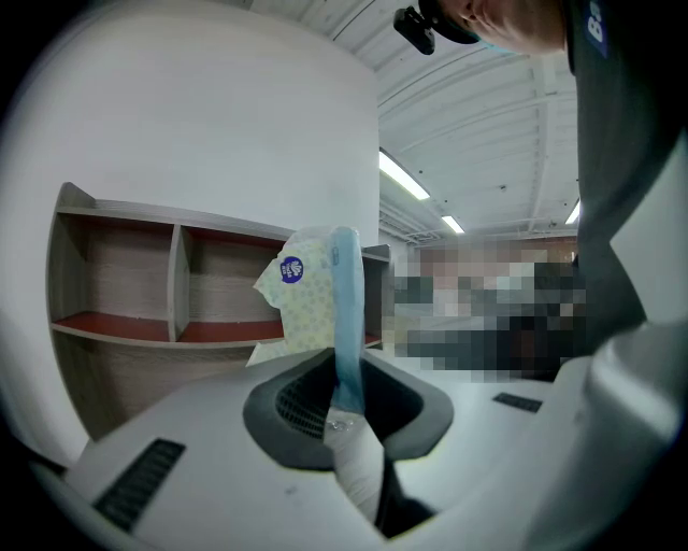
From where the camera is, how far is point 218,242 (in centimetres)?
33.9

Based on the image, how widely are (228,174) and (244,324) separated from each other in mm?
394

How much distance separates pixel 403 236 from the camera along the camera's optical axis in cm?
414.6

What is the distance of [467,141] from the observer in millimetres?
1309

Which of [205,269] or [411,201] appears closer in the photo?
[205,269]

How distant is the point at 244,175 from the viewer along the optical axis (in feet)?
1.195

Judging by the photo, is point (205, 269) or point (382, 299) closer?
point (205, 269)

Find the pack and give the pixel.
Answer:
[303, 306]

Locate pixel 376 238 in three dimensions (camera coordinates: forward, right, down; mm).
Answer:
(703, 145, -154)

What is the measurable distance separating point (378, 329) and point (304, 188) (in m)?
0.538

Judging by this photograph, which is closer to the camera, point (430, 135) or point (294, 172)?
point (294, 172)

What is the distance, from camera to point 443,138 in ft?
4.528

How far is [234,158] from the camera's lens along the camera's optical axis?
0.341 m

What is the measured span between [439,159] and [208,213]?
256.5cm

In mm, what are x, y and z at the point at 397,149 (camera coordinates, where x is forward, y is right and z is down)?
(1730, 680, -1591)

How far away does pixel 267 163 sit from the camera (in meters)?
0.400

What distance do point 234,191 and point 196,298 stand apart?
28.9 cm

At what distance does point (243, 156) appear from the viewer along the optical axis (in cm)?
35.4
